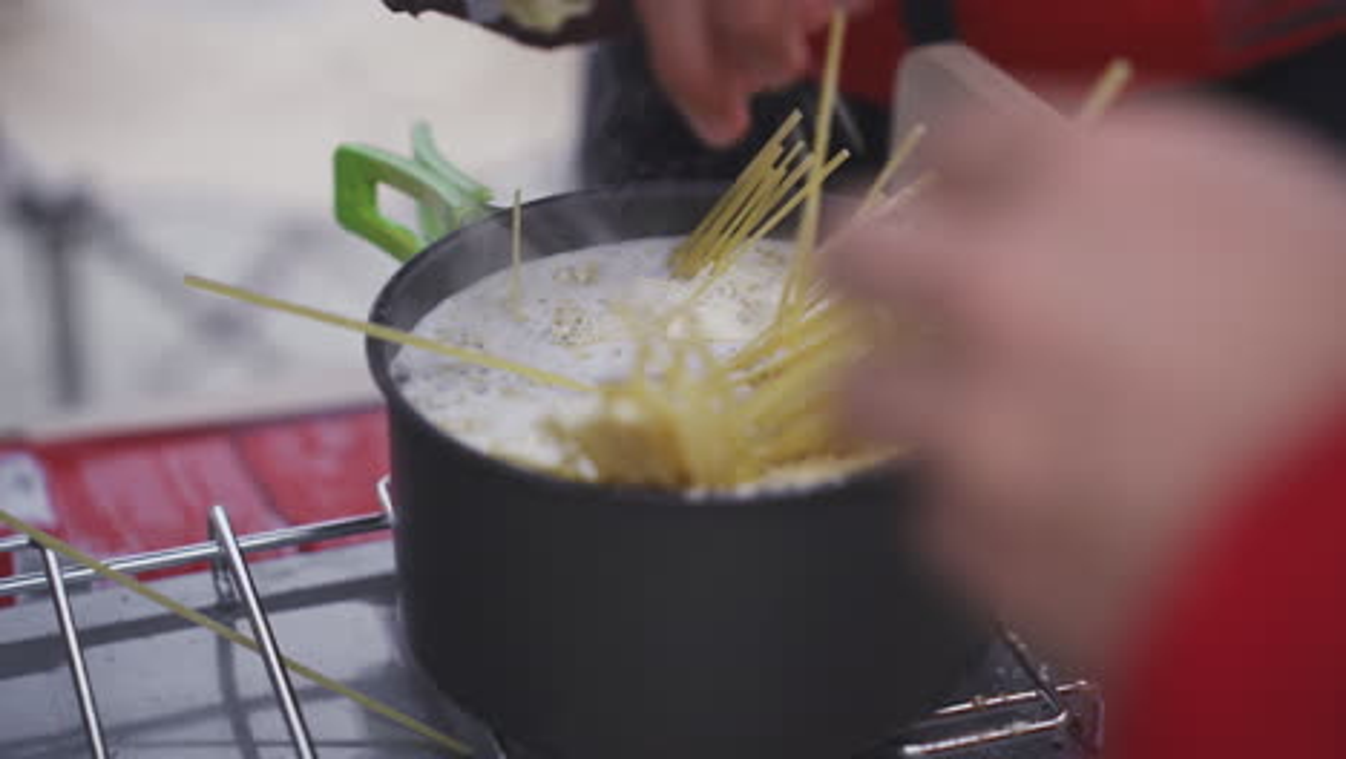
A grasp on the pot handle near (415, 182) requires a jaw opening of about 5.6 cm.
